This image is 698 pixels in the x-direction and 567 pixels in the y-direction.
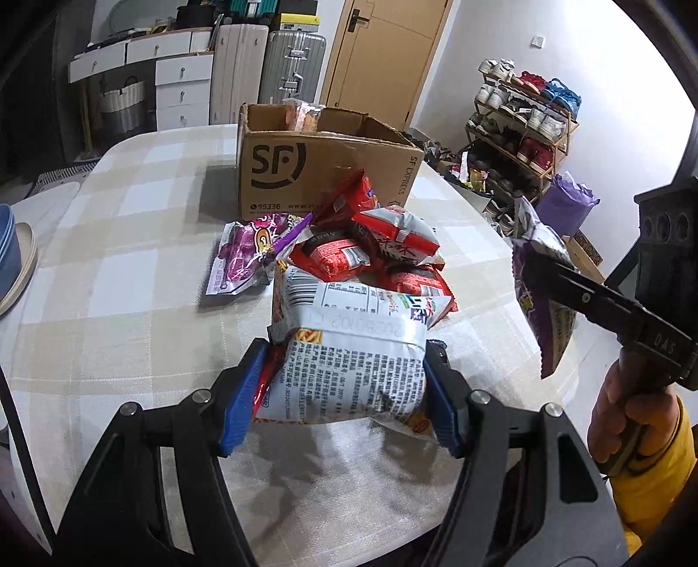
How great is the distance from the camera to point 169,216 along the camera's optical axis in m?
0.27

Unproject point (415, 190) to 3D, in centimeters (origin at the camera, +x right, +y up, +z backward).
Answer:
(12.7, 14.5, -44.1)

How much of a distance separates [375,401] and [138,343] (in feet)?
0.64

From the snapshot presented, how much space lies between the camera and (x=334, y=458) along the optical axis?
0.15m

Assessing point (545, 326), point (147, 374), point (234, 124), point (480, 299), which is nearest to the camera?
point (545, 326)

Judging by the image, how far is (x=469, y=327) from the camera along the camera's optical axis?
0.26m

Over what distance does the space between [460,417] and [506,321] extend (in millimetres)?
268

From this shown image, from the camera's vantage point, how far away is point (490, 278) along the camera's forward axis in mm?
326

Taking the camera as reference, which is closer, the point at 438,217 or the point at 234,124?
the point at 438,217

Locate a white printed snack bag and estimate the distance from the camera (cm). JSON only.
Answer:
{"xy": [349, 371], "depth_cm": 8.9}

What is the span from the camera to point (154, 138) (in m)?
0.41

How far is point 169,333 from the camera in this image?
0.598 feet

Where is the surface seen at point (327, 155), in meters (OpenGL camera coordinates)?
(-0.014, 0.116, -0.247)

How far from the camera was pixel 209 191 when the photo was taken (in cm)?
31.6

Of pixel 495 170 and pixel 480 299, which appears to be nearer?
pixel 480 299

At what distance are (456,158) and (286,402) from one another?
2.10 metres

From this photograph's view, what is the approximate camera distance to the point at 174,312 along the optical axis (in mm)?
195

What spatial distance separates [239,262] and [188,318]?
0.214 ft
